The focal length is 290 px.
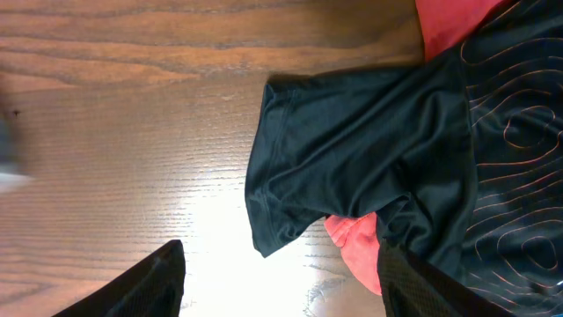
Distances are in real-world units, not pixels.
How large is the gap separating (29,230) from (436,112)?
0.36 m

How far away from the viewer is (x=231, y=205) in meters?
0.24

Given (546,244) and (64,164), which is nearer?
(546,244)

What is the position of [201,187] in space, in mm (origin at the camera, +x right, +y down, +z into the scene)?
(-64, 26, 239)

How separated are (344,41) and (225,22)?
89mm

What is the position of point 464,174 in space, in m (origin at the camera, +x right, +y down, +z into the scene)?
(0.131, 0.012, 0.200)

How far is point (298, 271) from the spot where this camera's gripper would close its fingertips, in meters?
0.17

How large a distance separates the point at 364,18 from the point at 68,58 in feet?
0.76

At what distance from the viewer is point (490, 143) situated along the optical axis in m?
0.20

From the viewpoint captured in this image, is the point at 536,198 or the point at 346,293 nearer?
the point at 536,198

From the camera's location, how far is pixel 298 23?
0.688 ft

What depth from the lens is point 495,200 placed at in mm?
196

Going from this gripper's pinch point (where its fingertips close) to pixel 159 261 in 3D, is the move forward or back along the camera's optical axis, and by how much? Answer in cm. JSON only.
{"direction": "back", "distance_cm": 1.7}

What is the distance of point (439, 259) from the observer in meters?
0.20

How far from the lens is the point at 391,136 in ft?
0.71

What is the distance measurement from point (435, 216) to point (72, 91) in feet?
0.97

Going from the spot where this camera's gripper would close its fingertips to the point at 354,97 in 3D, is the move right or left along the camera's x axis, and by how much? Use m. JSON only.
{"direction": "right", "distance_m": 0.057}

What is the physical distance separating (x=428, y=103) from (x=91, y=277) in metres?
0.33

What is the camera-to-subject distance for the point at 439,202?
20.6 centimetres

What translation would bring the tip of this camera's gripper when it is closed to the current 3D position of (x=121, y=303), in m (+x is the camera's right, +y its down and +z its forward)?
(-0.033, -0.004, -0.035)

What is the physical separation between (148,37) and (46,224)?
190mm

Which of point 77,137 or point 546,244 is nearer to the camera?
point 546,244

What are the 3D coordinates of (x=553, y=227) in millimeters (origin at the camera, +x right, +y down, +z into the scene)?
(196, 50, 202)

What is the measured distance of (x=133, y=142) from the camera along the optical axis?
234mm

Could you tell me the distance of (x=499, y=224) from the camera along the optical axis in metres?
0.20
